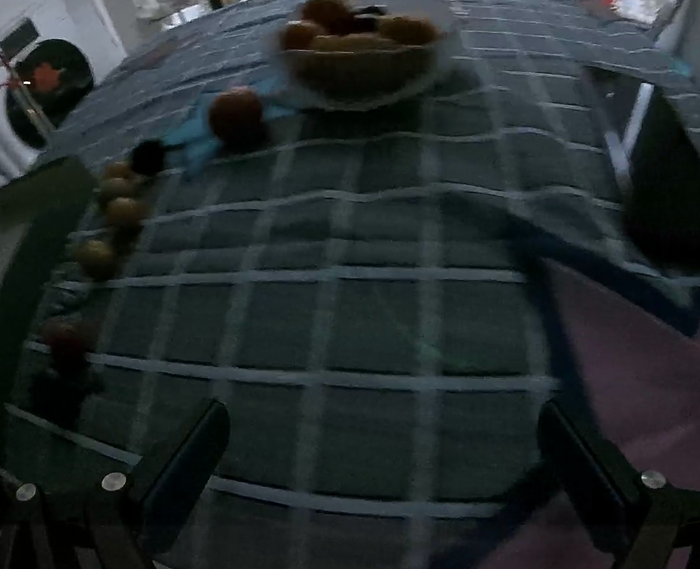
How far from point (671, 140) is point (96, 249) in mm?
336

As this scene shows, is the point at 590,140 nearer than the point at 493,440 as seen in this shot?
No

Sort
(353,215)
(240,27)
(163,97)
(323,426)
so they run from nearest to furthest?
(323,426)
(353,215)
(163,97)
(240,27)

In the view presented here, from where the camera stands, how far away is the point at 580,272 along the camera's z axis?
120 millimetres

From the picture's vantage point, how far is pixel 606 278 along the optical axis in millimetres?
115

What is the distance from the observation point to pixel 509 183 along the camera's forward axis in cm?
15.1

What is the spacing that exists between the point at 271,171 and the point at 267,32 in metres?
0.258

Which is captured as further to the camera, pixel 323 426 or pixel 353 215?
pixel 353 215

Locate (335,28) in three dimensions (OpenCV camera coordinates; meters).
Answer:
(-0.013, -0.165, 0.196)

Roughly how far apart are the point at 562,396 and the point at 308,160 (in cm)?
16.1

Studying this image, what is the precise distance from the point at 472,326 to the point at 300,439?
0.071 m

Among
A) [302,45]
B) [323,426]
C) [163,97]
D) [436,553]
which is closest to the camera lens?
[436,553]

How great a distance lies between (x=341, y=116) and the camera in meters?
0.202

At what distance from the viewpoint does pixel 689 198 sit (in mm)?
121

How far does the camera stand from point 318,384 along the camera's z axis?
0.408 ft

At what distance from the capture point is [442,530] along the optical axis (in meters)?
0.091

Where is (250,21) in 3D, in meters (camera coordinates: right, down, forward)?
(-0.133, -0.331, 0.367)

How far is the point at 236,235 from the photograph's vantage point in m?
0.169

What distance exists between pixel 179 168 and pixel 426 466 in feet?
0.714

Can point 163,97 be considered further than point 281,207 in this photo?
Yes

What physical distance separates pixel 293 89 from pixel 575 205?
16.5 centimetres

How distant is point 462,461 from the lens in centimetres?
10.2

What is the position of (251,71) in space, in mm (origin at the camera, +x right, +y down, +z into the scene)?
(-88, -182, 270)
